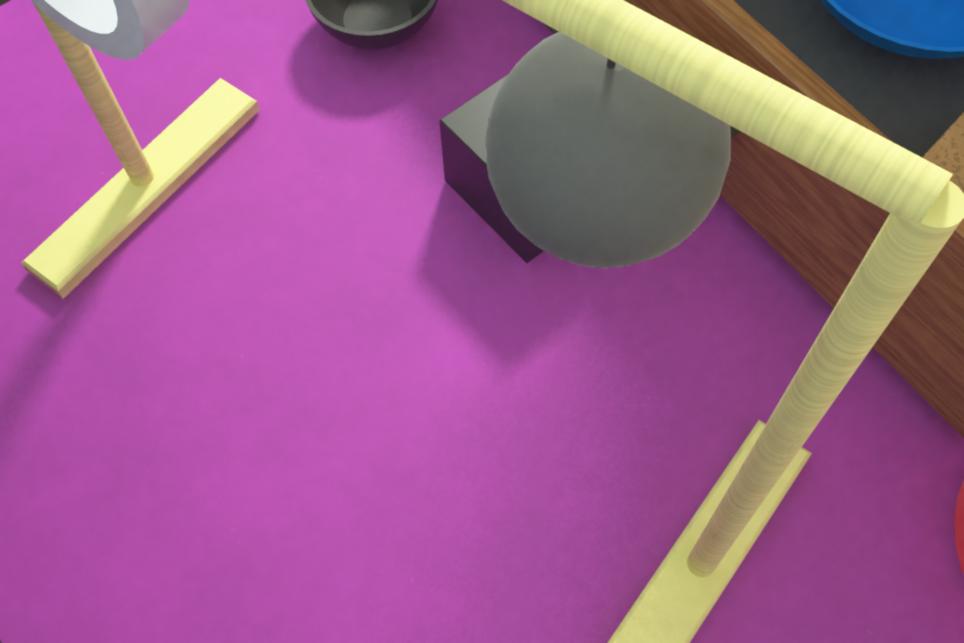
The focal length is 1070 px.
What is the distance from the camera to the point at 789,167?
52.1 cm

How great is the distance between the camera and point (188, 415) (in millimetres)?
555

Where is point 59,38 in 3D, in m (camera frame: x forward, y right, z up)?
(0.498, -0.197, 0.132)

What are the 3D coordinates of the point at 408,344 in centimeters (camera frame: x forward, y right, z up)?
(57.1, -3.9, -1.2)

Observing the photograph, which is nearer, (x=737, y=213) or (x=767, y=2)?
(x=737, y=213)

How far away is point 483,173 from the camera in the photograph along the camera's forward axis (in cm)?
56.2

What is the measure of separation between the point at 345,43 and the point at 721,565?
0.372 metres

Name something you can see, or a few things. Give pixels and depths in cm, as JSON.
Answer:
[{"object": "ball", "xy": [600, 157], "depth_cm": 26.1}]

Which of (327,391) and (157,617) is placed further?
(327,391)

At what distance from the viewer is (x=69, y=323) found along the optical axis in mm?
581

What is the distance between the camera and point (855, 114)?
0.473 metres

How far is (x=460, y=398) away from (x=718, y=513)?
170mm

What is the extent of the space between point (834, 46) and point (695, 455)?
271 millimetres

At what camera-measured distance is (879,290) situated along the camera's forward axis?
252mm

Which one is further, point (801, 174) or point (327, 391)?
point (327, 391)

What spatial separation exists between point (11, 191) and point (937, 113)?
53.7cm

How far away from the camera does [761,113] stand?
0.770 ft

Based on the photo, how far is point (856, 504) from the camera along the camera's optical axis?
1.726 feet
